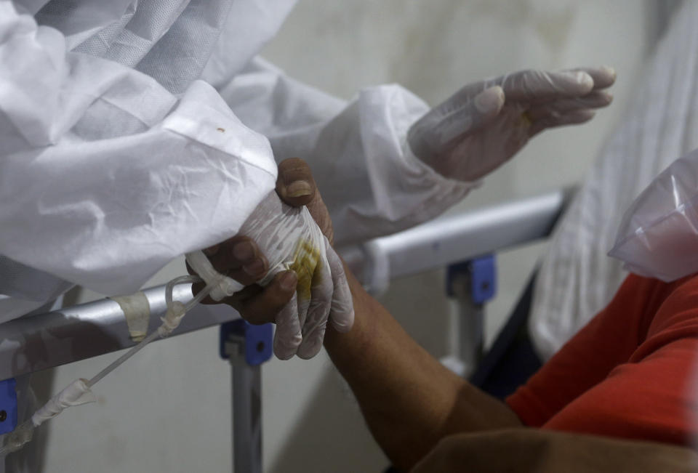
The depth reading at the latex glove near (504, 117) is 968 mm.
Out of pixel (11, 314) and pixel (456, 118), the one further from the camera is pixel (456, 118).
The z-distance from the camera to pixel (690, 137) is 1204 mm.
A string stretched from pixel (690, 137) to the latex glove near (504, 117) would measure 327 mm.
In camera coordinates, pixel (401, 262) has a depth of 1076 mm.
